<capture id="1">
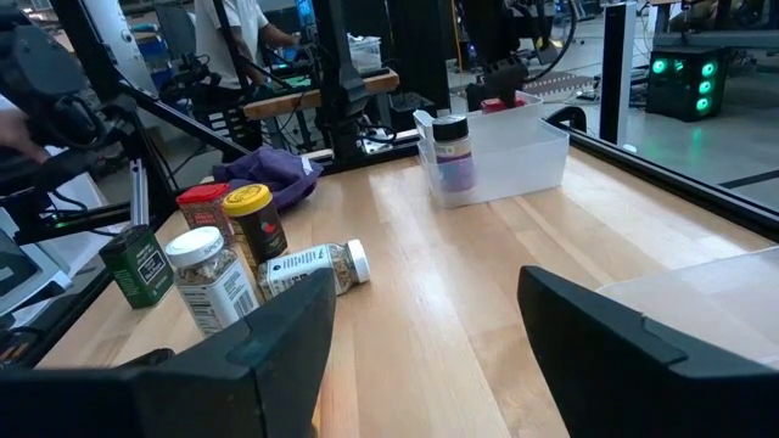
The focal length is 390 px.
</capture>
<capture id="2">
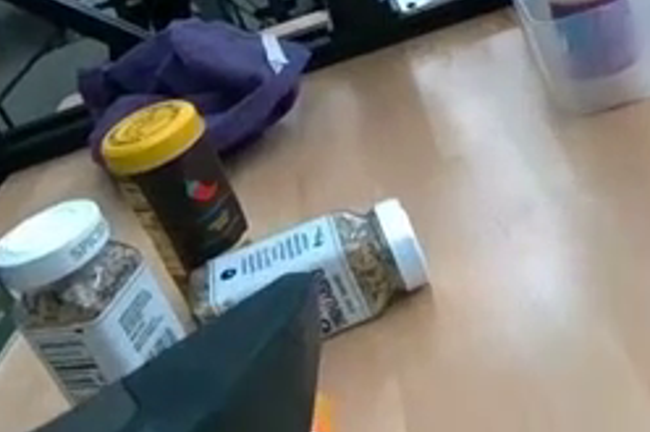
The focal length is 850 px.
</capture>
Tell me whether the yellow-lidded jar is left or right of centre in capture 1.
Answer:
Left.
